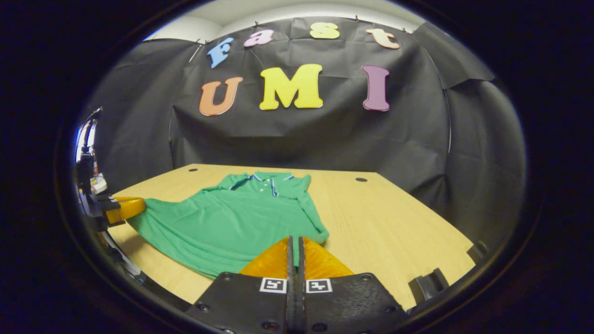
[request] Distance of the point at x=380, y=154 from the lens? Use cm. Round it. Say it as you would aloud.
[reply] Seventy-three centimetres
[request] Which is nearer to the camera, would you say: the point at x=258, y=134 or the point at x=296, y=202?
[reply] The point at x=296, y=202
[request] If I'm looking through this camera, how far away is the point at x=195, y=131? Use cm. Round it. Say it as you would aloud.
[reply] Eighty-one centimetres
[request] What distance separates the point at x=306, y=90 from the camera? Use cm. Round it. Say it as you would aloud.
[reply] Sixty-nine centimetres
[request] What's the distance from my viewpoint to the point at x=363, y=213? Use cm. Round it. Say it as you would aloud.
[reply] Thirty-six centimetres
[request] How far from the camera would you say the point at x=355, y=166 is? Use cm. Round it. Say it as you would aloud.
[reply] Seventy-eight centimetres
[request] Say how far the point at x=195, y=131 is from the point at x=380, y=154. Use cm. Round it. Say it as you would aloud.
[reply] One hundred fourteen centimetres
